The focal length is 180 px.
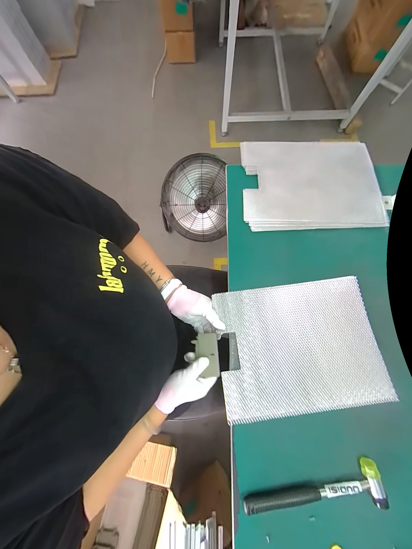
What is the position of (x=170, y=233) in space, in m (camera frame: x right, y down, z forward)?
(-0.253, -0.291, 1.289)

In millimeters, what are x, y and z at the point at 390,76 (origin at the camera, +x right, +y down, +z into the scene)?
(1447, -1552, 1423)

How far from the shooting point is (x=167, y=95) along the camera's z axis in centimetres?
159.7

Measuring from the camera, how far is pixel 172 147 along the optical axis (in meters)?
1.644

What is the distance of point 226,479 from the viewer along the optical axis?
83.8 centimetres

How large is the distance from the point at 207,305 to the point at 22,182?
32.8 cm

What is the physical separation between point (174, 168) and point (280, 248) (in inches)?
30.22

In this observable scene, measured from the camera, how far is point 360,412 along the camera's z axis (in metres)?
0.474

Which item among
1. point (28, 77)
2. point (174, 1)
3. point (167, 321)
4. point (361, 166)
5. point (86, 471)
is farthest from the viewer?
point (28, 77)

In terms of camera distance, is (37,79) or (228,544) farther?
(37,79)

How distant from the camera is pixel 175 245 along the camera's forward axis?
51.09 inches

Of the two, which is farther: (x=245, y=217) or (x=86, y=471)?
(x=245, y=217)

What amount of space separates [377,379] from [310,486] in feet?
0.767

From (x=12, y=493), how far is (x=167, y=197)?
3.351 feet

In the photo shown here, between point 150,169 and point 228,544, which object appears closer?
point 228,544

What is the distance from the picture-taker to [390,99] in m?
1.402

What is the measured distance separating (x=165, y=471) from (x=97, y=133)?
2234mm

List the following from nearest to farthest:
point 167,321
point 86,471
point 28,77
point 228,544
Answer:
point 86,471 < point 167,321 < point 228,544 < point 28,77

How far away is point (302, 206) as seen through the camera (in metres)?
0.456

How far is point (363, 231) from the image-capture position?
443mm

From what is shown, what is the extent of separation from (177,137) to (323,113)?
3.709ft

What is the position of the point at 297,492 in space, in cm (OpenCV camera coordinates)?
(16.2, 38.5, 32.2)

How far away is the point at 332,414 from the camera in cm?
49.0
